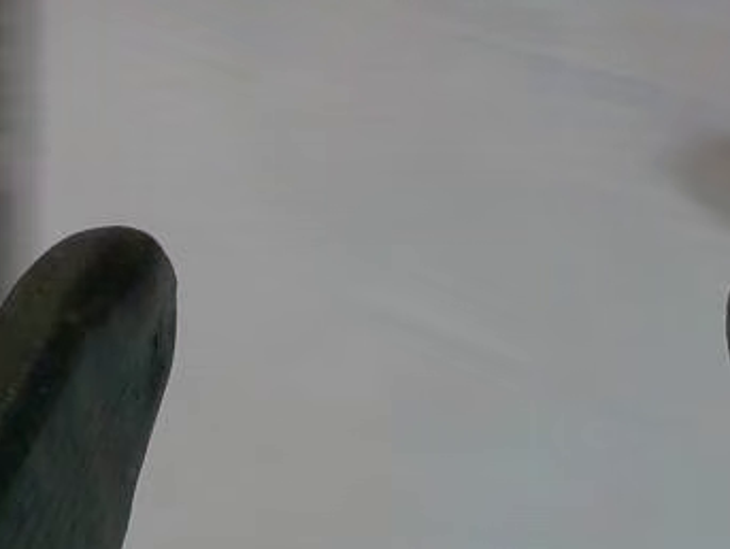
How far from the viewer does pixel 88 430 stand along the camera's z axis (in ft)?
0.245

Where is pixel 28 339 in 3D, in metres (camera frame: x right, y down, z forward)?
(-0.028, 0.005, 0.074)

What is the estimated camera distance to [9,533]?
62 mm

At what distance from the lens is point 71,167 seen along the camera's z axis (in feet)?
1.061

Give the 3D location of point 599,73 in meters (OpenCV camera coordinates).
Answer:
(0.113, -0.097, 0.408)

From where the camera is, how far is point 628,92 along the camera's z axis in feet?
1.292

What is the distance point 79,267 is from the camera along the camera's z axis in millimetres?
87

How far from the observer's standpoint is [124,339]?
84mm

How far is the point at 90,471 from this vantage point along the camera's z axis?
0.249 ft

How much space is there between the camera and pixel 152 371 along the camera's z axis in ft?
0.311

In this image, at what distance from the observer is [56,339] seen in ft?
0.242

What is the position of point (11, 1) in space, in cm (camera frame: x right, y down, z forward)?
(-18.7, -14.5, 45.5)

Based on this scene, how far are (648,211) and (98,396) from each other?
0.888ft
